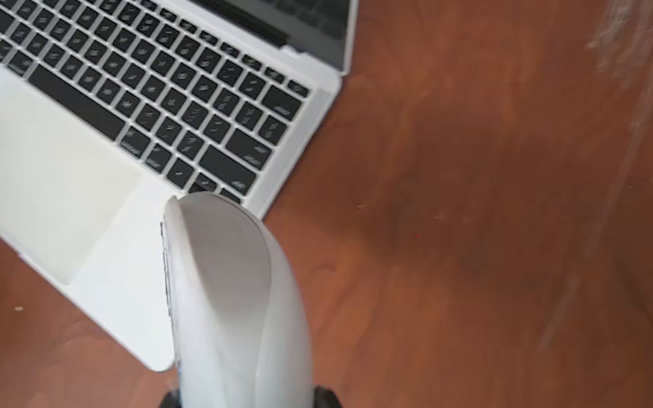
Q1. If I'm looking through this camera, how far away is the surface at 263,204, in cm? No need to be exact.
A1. 28 centimeters.

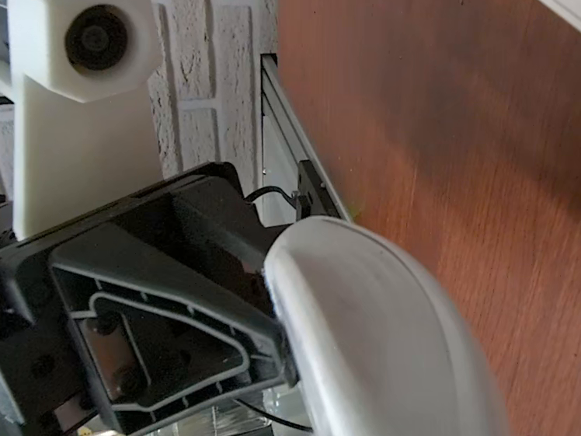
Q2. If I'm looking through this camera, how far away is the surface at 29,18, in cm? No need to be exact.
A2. 17 centimeters.

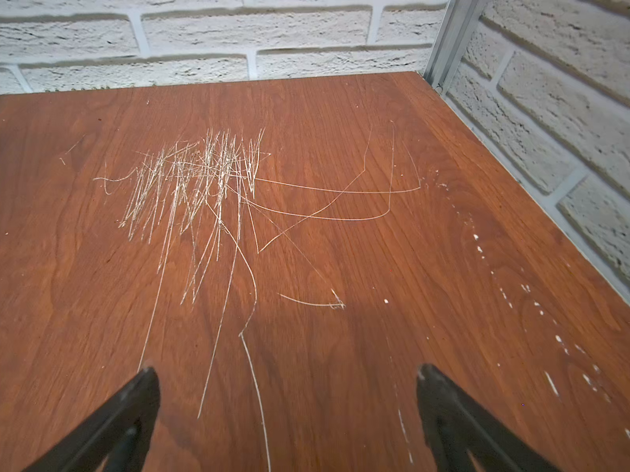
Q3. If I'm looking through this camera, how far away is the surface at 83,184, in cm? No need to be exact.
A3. 22 centimeters.

